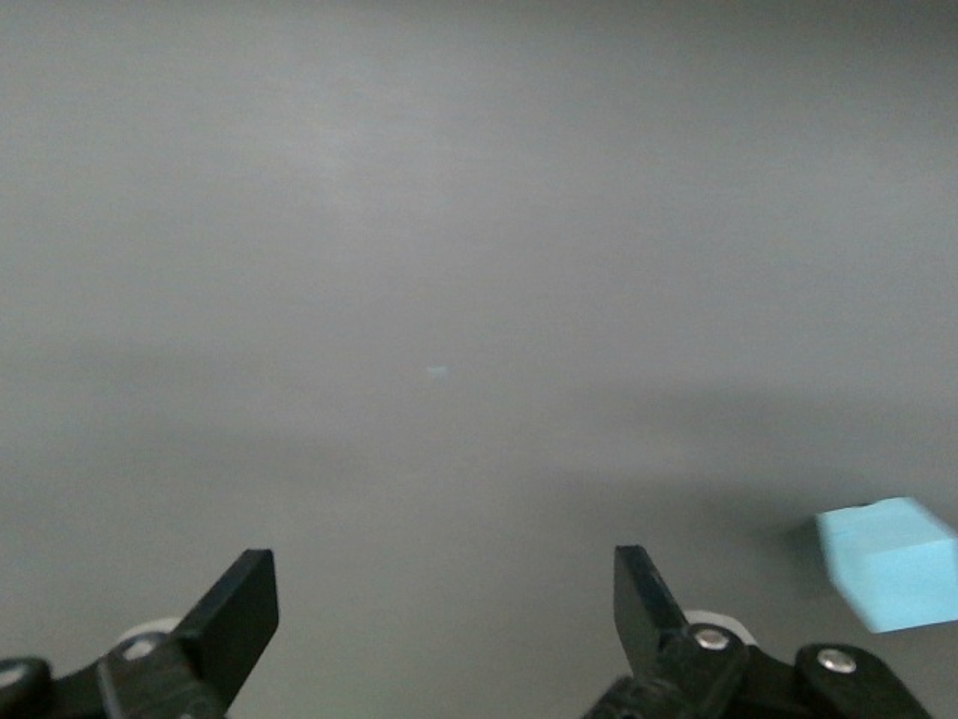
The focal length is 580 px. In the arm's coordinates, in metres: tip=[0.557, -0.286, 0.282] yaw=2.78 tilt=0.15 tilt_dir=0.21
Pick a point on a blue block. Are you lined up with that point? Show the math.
Blue block: pixel (889, 550)
Where the gripper would land: (518, 384)
Error right in the picture ~ 0.248 m
Error up in the picture ~ -0.100 m
Picture right, in the arm's axes = (cos(yaw), sin(yaw)) = (cos(2.78), sin(2.78)) = (-0.935, 0.354)
Picture up, in the arm's axes = (-sin(yaw), cos(yaw)) = (-0.354, -0.935)
Move = error right * picture right + error up * picture up = 0.248 * (-0.935, 0.354) + (-0.100) * (-0.354, -0.935) = (-0.196, 0.181) m
New position = tip + move = (0.557, -0.286) + (-0.196, 0.181) = (0.361, -0.105) m
Length of the move = sqrt((-0.196)**2 + 0.181**2) = 0.267 m
Lined up (within 0.02 m)? 0.267 >= 0.02, so no
